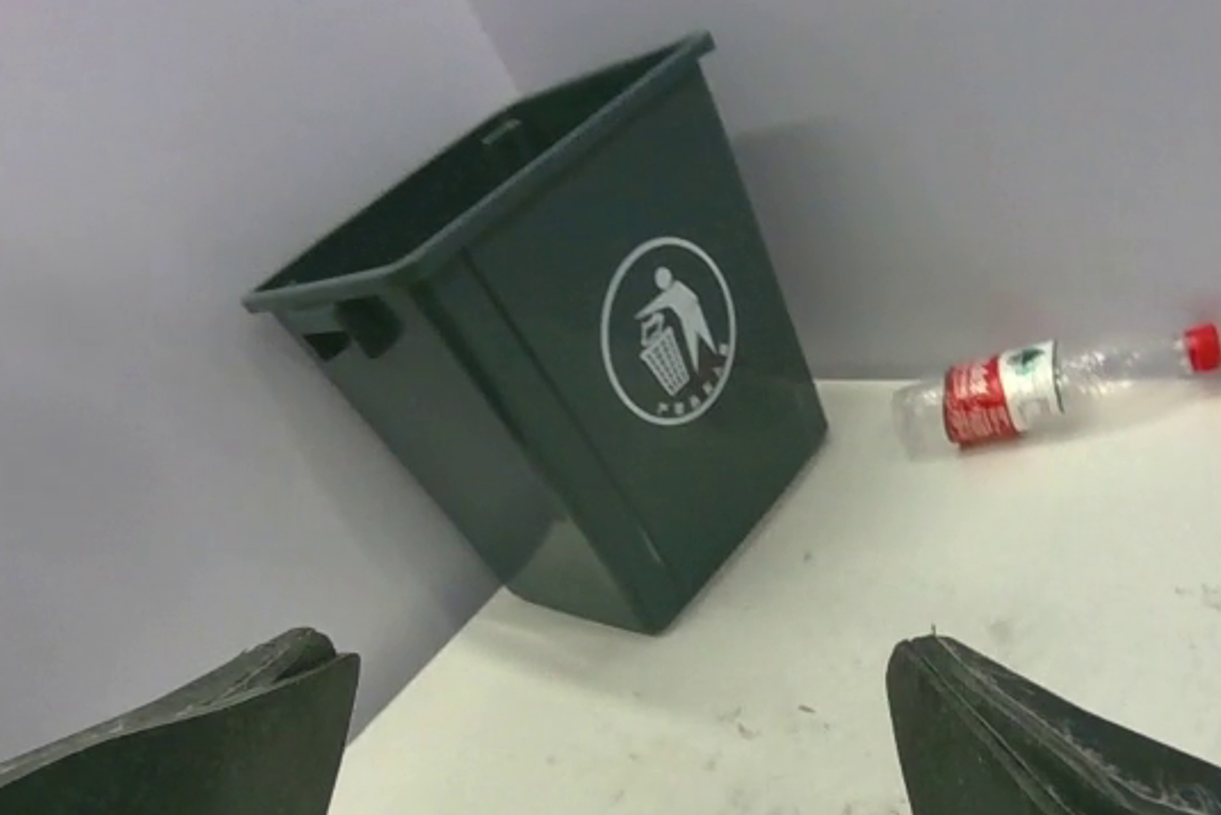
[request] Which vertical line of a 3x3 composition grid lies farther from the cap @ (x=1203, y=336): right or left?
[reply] Left.
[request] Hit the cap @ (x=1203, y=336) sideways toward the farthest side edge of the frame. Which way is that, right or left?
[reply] Left.
